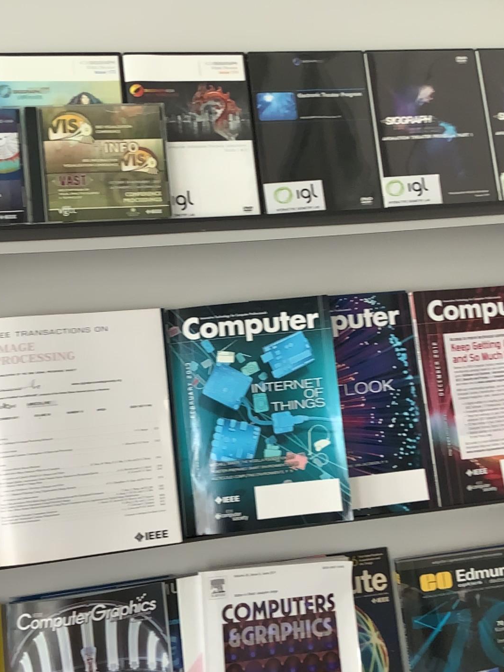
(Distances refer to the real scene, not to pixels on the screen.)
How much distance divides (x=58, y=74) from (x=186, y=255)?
267 millimetres

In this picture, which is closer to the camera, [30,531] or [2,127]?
[2,127]

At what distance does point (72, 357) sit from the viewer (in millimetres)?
873

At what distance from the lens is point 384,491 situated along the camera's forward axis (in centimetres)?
93

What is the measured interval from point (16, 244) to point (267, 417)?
35 centimetres

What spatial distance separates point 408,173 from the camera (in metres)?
0.85

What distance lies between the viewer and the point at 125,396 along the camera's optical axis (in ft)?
2.89

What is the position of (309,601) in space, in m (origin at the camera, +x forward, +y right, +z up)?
(1.03, 0.08, -0.36)

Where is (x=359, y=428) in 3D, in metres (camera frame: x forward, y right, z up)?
(0.94, 0.13, -0.11)

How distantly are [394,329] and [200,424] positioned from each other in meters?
0.28

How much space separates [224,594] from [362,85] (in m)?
0.67

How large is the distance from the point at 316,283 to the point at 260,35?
309mm

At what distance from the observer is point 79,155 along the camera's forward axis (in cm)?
77

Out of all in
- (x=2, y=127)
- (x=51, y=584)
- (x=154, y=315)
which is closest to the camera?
(x=2, y=127)

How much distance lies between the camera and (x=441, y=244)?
3.34ft

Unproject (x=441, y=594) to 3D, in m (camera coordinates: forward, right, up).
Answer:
(1.07, 0.27, -0.36)

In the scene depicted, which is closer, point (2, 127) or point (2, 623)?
point (2, 127)

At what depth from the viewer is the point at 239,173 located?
0.81 m

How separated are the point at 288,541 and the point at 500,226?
1.71 ft

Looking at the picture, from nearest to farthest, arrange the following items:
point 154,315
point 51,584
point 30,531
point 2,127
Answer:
point 2,127 → point 30,531 → point 154,315 → point 51,584

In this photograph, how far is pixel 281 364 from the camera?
92cm

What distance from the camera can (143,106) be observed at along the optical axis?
0.80 m

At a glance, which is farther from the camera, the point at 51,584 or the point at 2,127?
the point at 51,584
